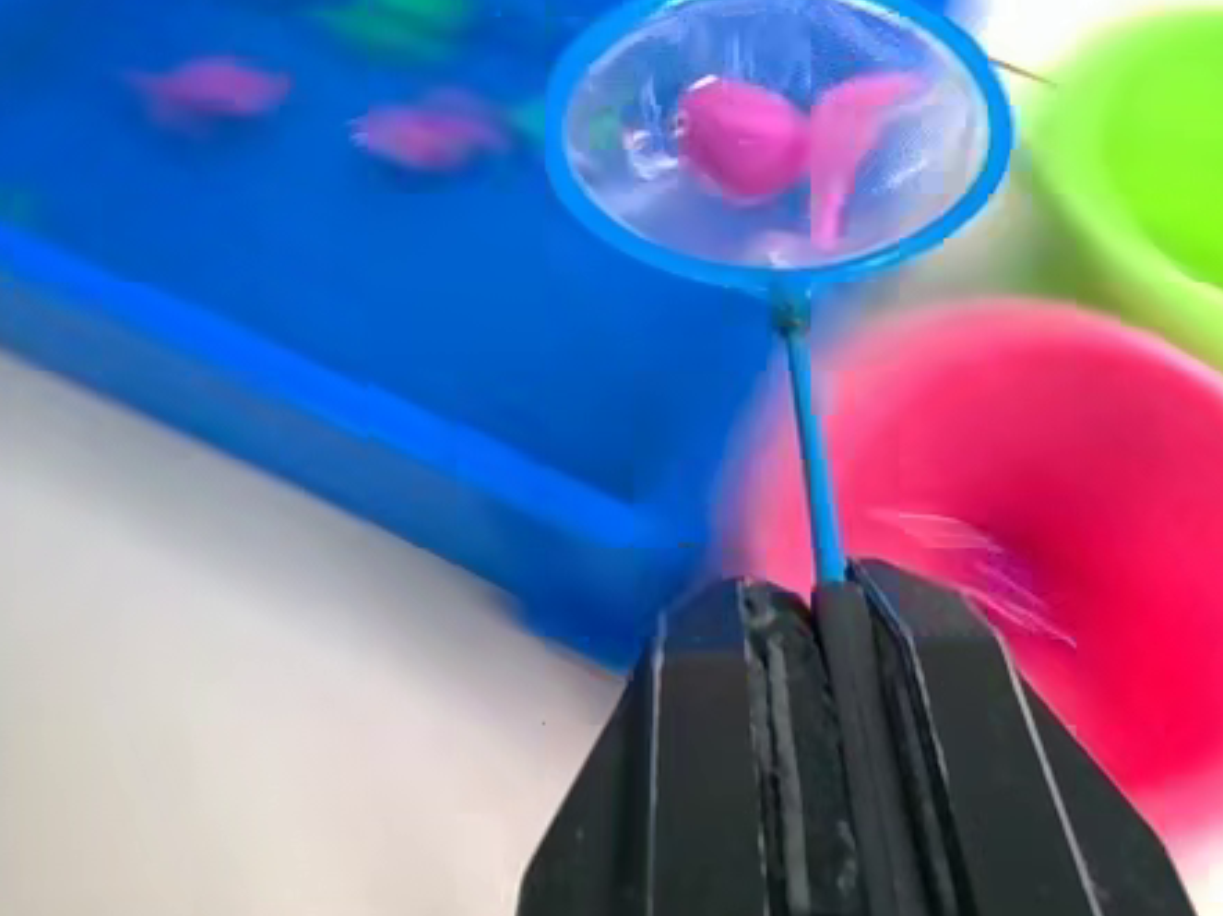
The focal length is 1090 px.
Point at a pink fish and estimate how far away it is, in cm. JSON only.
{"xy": [208, 89], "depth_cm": 33.2}
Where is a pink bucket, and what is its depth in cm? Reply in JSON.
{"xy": [1144, 491], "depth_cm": 23.3}
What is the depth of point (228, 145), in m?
0.325
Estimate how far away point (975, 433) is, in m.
0.237
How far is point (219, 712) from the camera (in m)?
0.253
